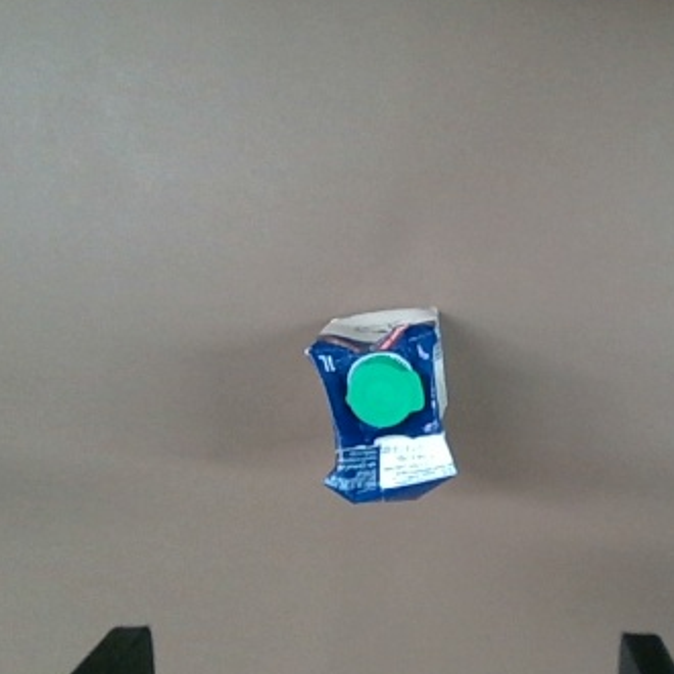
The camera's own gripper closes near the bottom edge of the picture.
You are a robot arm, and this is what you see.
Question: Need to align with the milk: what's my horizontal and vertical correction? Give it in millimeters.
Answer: 16 to the left, 19 up

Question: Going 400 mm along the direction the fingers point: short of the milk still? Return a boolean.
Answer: False

